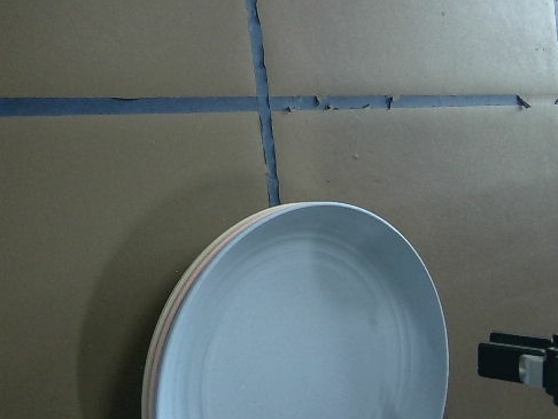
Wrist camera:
Depth check: is the surface at x=389, y=321 in front of the surface at x=53, y=370 from the camera's point of view?
(A) No
(B) Yes
A
Please give distance of the surface at x=539, y=163 from the surface at x=389, y=321.
(A) 6.5 inches
(B) 10.9 inches
(C) 3.8 inches
(D) 18.5 inches
B
Work out how far the surface at x=324, y=39 is from the camera's viewpoint.
(A) 29.1 inches
(B) 15.8 inches
B
